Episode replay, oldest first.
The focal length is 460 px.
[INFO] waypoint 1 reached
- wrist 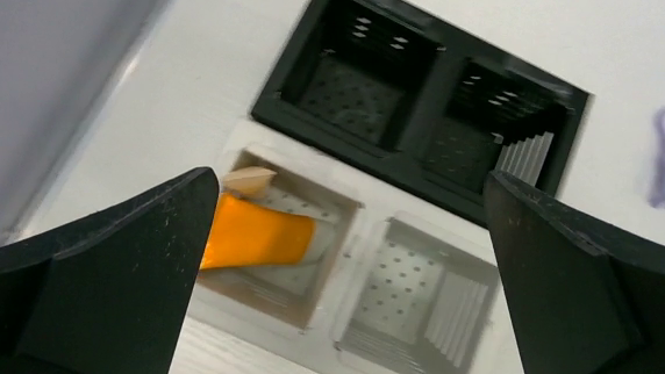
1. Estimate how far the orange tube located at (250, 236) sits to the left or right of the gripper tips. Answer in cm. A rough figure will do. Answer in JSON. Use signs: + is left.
{"left_cm": 6}
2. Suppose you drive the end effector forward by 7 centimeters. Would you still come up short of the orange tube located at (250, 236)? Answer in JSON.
{"result": false}
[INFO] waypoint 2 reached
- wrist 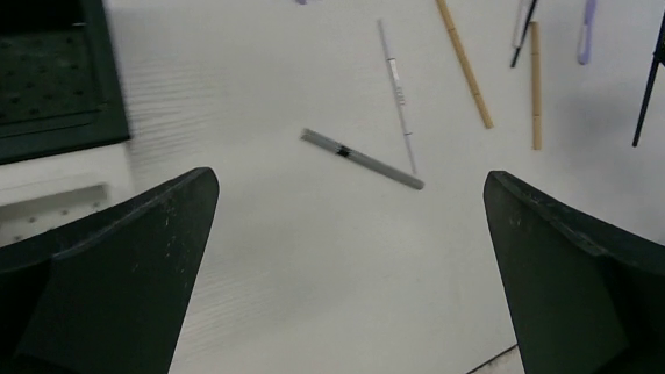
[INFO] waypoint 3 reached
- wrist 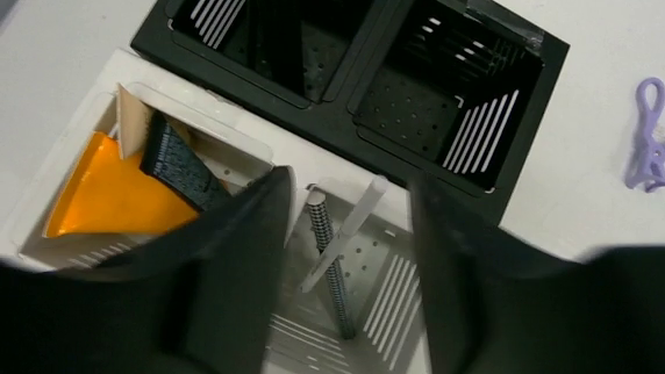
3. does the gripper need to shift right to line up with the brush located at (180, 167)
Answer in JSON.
{"result": false}
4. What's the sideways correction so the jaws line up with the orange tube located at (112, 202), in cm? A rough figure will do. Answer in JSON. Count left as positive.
{"left_cm": 11}
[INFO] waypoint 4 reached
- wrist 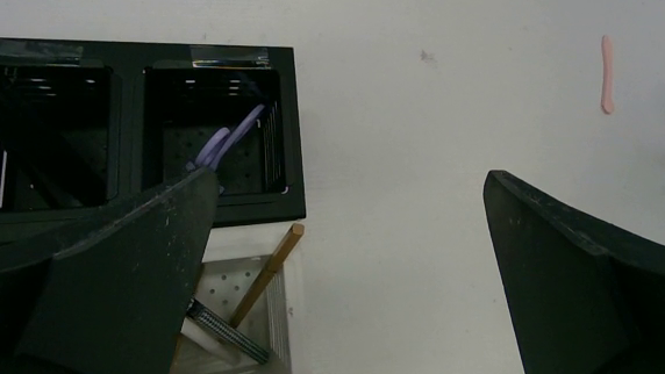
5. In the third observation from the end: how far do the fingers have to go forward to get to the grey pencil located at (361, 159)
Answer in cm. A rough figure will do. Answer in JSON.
{"result_cm": 15}
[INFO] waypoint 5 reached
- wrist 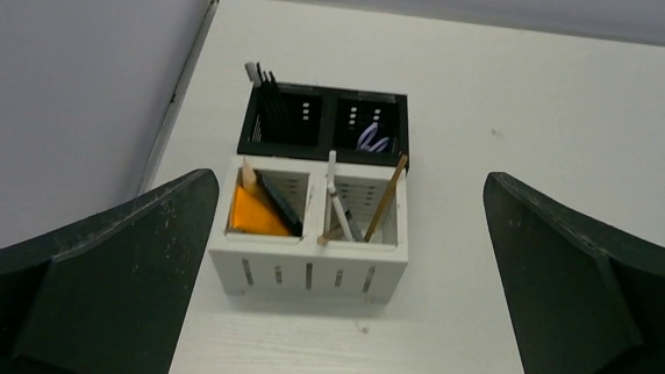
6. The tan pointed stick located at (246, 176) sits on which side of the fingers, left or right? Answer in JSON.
{"result": "left"}
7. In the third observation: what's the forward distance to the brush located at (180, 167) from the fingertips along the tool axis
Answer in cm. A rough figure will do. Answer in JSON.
{"result_cm": 3}
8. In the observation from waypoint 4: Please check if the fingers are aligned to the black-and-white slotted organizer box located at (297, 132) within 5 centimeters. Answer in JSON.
{"result": false}
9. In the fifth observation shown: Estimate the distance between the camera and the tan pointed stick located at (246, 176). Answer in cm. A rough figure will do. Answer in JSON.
{"result_cm": 46}
